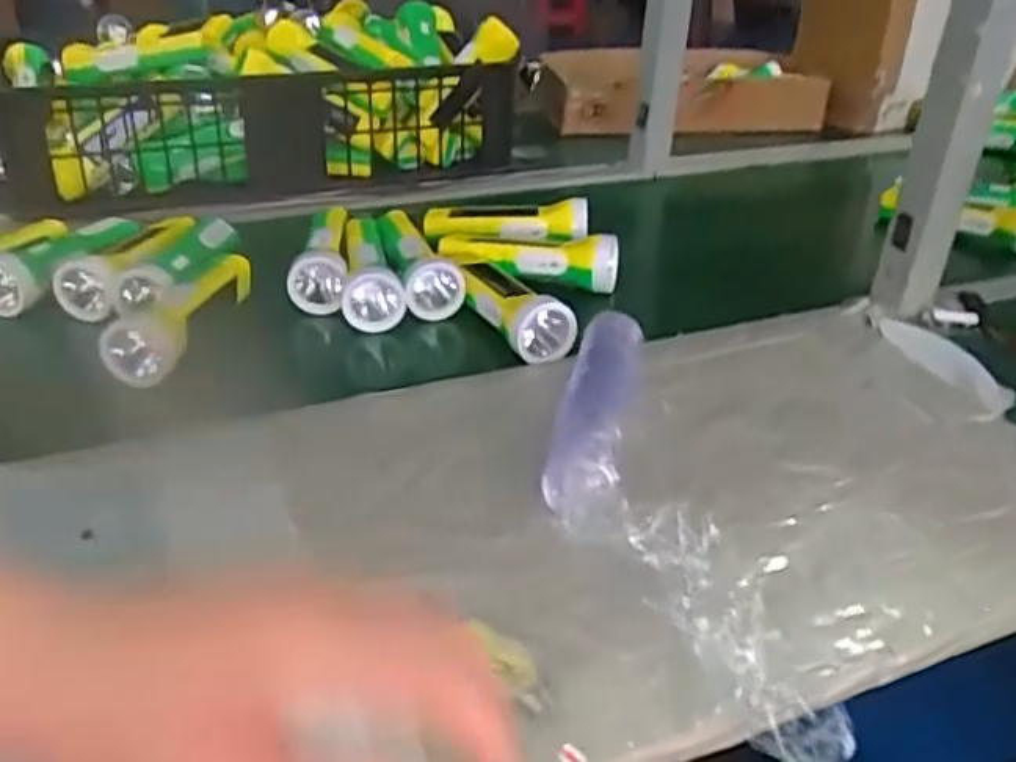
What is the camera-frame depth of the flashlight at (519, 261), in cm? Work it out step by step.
Opposite edges: (438, 252), (620, 252)
Actual size parallel to the image plane ≈ 17.1 cm
Apparent size = 620 - 438 = 182 px
Focal length ≈ 890 px
Distance from the camera = focal length · actual size / apparent size = 890 · 17.1 / 182 = 83.6 cm
